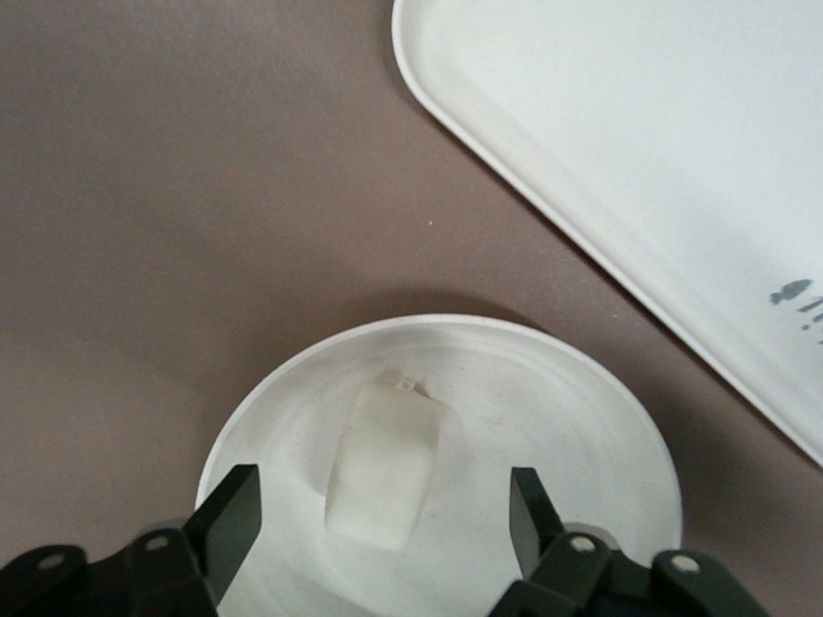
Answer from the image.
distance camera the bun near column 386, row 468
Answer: 6.7 inches.
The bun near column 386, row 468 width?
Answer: 1.3 inches.
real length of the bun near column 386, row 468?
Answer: 2.4 inches.
